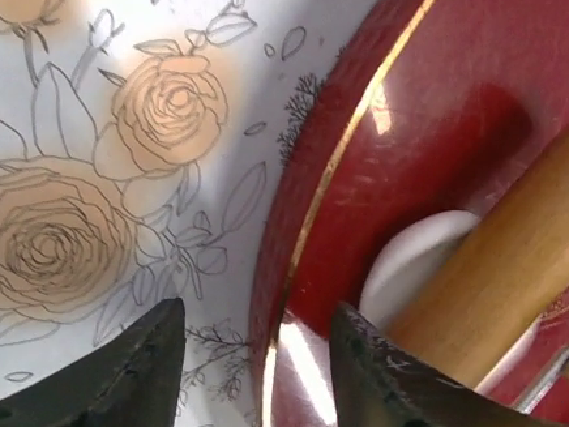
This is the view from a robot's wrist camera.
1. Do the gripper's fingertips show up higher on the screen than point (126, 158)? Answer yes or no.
no
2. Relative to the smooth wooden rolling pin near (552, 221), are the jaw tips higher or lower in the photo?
lower
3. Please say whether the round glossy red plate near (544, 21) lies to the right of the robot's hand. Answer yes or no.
yes
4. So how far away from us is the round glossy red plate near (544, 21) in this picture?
16.2 centimetres
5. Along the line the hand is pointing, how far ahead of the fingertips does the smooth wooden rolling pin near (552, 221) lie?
1.8 centimetres
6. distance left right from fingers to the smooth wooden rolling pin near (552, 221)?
right by 8.0 centimetres
